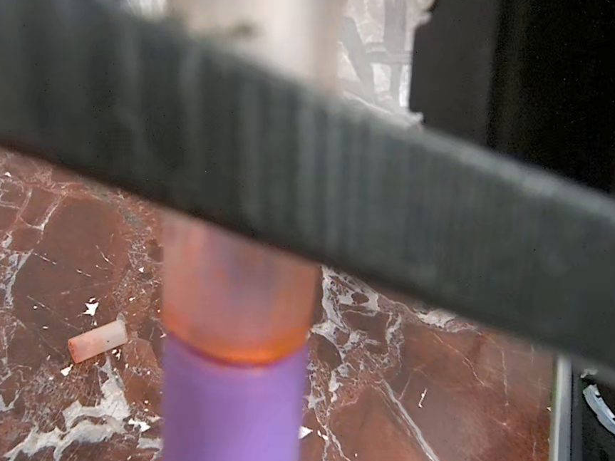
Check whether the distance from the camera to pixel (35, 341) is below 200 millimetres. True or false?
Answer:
False
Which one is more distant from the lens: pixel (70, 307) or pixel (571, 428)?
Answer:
Pixel (571, 428)
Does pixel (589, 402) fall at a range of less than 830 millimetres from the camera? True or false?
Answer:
True
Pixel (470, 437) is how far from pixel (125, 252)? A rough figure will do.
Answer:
277 millimetres
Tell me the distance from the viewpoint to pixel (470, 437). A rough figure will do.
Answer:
339 millimetres
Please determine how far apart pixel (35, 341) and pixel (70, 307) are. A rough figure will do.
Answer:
34 millimetres
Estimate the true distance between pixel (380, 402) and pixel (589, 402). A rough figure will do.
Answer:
153 millimetres
